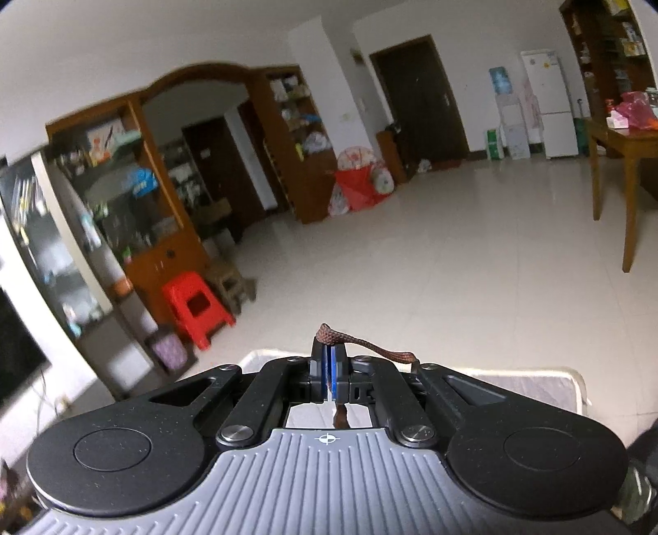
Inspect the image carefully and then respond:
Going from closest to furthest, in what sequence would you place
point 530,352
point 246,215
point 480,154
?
point 530,352 → point 480,154 → point 246,215

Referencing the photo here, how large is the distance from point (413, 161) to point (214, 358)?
403.2 cm

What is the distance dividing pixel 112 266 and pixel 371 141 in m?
3.580

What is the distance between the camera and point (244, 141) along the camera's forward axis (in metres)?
4.979

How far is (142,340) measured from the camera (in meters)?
2.028

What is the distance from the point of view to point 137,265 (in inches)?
82.77

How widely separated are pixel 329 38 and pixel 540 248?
3.774 m

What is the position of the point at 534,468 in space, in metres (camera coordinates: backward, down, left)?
(-0.038, 0.036, -0.038)

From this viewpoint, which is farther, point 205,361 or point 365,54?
point 365,54

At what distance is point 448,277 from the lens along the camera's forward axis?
1978 mm

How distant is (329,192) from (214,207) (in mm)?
1839

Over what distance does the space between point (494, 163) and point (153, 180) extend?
13.951ft

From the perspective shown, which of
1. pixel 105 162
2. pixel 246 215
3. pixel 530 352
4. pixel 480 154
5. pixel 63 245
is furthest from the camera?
pixel 246 215

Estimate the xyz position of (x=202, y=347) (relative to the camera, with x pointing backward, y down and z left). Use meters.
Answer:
(-2.179, 0.589, 0.961)

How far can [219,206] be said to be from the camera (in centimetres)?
459.3

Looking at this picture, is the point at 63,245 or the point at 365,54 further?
the point at 365,54

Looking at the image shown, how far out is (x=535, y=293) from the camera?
4.896 feet

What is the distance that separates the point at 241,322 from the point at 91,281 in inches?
49.29

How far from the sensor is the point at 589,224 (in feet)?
5.724

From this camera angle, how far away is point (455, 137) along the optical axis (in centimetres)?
407.5

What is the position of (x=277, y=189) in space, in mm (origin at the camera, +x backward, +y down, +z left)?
(-5244, -1431, 870)

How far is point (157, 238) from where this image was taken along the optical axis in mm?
2388

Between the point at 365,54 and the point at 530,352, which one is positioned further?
the point at 365,54
